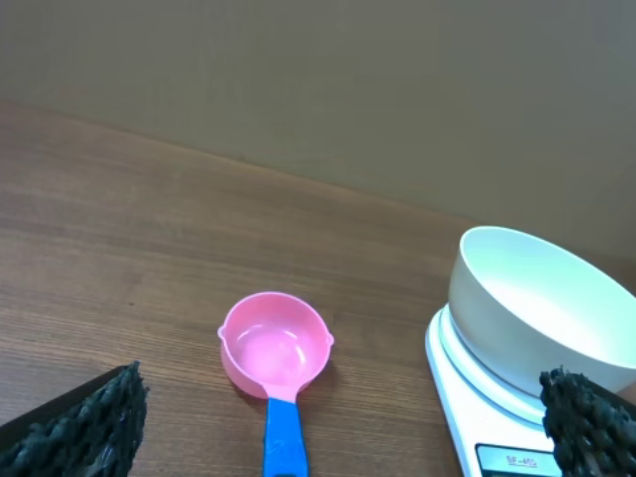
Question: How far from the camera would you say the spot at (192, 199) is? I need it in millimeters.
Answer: Depth: 485 mm.

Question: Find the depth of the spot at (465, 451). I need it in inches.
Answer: It's about 10.6 in away.

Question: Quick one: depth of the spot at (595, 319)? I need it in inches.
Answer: It's roughly 14.2 in from the lens.

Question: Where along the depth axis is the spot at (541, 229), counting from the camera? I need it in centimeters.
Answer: That's 67.7 cm.

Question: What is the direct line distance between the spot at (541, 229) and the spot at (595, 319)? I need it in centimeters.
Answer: Close to 34.9 cm.

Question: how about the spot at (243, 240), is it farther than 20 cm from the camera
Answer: Yes.

